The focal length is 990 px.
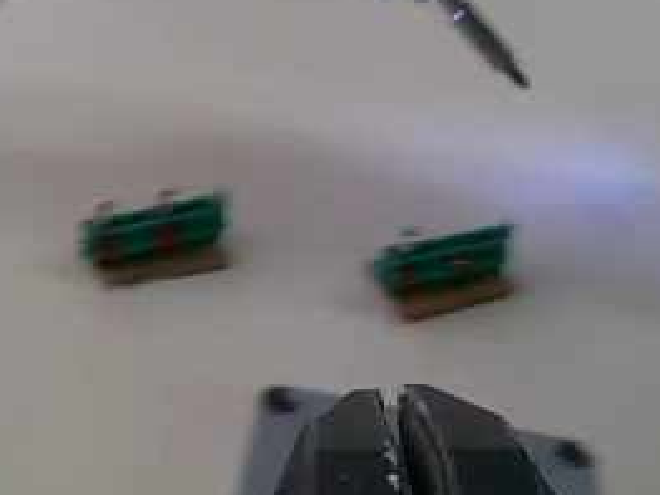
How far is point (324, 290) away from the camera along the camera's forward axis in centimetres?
32.3

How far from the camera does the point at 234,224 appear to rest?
343mm

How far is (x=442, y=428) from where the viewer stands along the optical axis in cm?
7.9

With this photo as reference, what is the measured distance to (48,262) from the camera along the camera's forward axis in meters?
0.315

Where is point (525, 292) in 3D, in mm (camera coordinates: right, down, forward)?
(65, 15, 335)

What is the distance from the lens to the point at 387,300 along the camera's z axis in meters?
0.318

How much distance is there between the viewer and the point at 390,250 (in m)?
0.305

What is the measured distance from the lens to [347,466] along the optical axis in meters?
0.075

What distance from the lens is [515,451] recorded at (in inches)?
2.99

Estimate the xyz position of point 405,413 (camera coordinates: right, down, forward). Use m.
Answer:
(0.006, 0.014, 0.085)

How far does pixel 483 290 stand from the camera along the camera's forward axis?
1.071 ft
